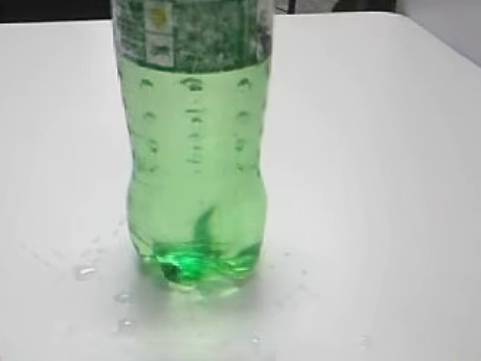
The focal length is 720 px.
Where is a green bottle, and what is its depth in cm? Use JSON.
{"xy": [194, 15], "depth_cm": 24.0}
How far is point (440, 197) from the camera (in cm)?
38.2
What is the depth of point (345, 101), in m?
0.49
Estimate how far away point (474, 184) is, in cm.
39.6
